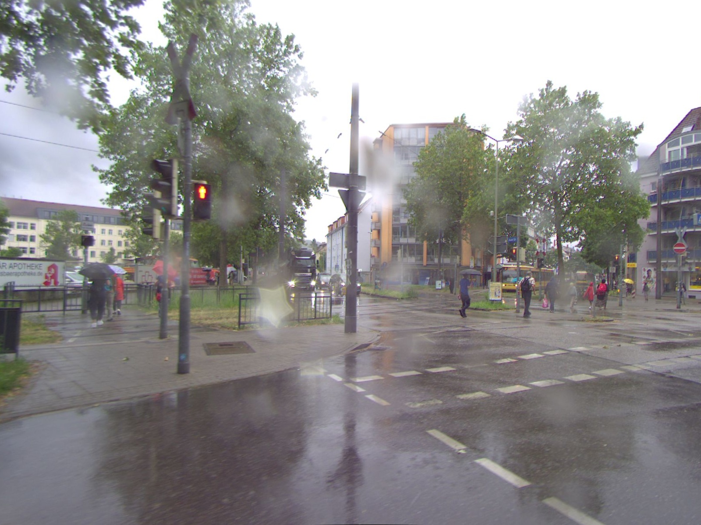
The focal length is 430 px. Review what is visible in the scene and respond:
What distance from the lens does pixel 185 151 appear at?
265 inches

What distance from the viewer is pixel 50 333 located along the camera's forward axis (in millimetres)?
10555

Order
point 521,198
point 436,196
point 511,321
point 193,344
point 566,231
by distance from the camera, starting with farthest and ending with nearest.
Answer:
point 436,196 → point 566,231 → point 521,198 → point 511,321 → point 193,344

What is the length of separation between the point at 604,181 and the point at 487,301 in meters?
17.1

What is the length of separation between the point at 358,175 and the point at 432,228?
41.1 metres

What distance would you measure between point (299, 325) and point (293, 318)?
97cm

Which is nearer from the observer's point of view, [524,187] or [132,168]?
[132,168]

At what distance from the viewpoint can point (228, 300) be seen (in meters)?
19.7

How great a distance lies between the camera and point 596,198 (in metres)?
30.0

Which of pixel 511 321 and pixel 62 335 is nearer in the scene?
pixel 62 335

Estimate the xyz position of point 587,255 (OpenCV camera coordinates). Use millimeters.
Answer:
(31281, -875, 55485)

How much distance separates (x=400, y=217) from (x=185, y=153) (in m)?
57.2

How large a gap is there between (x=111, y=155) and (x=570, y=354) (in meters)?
24.8

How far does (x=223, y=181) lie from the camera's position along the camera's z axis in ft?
87.2

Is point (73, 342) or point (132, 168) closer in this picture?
point (73, 342)

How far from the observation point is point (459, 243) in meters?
61.3

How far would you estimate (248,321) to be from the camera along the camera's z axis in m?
12.8

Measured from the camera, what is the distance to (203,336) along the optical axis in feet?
33.5

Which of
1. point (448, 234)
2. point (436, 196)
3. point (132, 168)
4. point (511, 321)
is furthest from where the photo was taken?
point (448, 234)

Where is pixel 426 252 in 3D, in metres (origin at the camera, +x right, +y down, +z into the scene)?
(11.04, -1.44, 62.22)

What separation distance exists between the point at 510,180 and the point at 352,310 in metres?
23.7

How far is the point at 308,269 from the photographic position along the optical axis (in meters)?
40.4

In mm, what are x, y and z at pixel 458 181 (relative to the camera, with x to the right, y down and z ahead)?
(12237, -8814, 48346)
